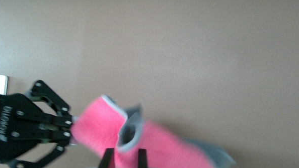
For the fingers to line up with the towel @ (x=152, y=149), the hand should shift 2.5 centimetres right.
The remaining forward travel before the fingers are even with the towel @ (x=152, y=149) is 3.9 centimetres.
